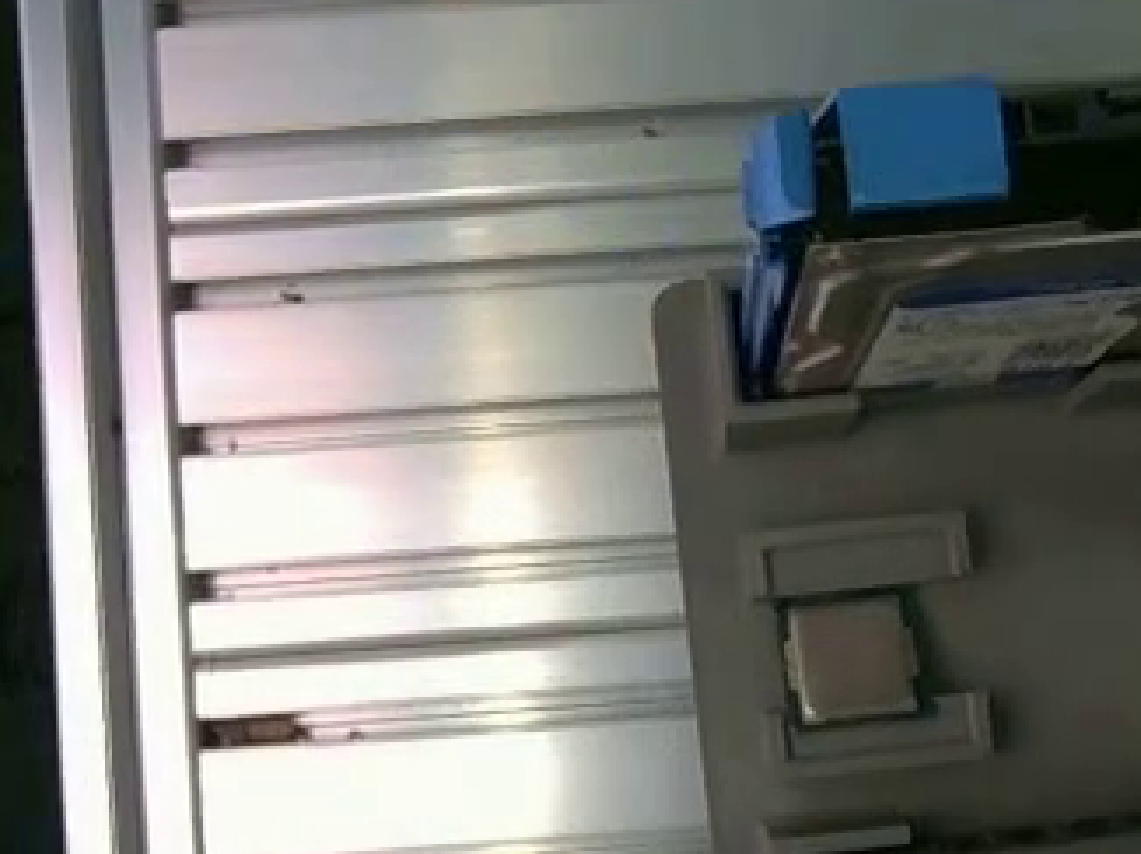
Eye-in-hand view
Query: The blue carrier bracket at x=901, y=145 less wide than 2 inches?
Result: Yes.
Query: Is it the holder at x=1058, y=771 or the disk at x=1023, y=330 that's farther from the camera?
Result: Looks like the holder.
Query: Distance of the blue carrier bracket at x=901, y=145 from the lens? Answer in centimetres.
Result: The blue carrier bracket at x=901, y=145 sits about 22.2 centimetres away.
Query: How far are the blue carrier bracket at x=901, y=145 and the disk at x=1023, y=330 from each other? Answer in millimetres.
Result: The distance is about 84 millimetres.
